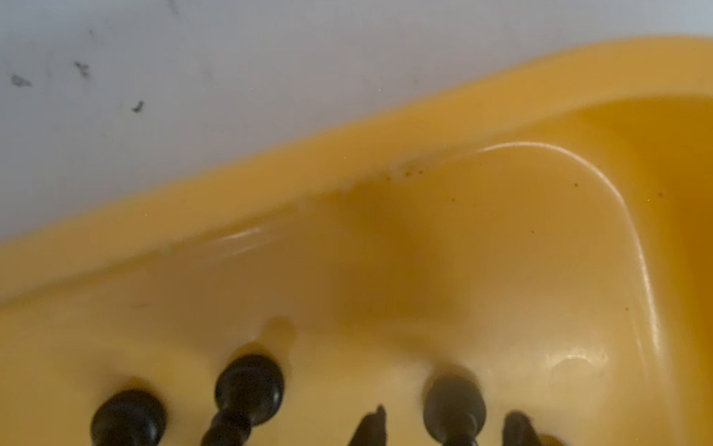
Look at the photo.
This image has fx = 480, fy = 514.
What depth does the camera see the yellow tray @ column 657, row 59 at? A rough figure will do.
about 4 cm
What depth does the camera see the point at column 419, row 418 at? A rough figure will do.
about 13 cm
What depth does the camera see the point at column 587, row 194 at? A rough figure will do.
about 11 cm
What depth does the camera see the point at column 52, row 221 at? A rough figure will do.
about 13 cm
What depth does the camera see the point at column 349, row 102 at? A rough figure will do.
about 11 cm
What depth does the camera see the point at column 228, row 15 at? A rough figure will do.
about 11 cm
